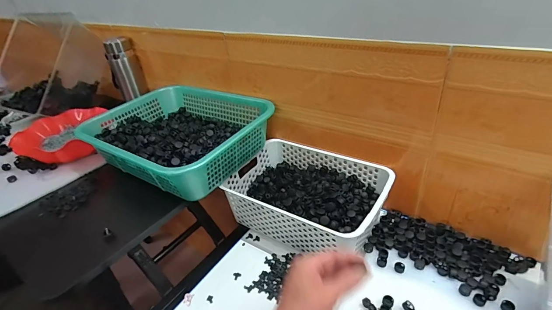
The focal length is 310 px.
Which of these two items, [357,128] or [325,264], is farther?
[357,128]

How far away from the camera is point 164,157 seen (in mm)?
596

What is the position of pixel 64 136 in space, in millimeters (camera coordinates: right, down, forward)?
(-563, -50, 838)

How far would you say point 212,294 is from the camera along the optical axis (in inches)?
22.02

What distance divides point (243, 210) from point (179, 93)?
414 mm

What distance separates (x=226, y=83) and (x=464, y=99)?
1.697 feet

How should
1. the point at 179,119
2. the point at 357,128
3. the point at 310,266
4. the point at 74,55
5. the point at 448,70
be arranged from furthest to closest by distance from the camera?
the point at 74,55, the point at 179,119, the point at 357,128, the point at 448,70, the point at 310,266

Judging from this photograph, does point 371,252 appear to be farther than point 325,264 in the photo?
Yes

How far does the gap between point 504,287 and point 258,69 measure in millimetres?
602

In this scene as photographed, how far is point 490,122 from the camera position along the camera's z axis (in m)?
0.485

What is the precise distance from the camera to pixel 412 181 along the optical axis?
0.620 meters

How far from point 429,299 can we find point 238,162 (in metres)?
0.416

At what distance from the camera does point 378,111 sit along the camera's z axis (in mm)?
579

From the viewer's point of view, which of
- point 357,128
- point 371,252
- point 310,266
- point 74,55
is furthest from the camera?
point 74,55

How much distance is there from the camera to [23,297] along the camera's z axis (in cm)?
69.2

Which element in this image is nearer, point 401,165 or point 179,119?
point 401,165

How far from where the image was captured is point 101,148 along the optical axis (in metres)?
0.668

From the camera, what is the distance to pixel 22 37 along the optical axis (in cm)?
121.7

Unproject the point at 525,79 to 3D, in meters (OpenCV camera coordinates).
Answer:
(0.342, -0.104, 0.430)

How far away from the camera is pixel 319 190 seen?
0.624m

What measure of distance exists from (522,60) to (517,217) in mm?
362

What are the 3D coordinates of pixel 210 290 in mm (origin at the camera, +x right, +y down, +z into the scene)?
(-118, 244, 566)

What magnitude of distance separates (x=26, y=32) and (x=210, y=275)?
1.255 meters
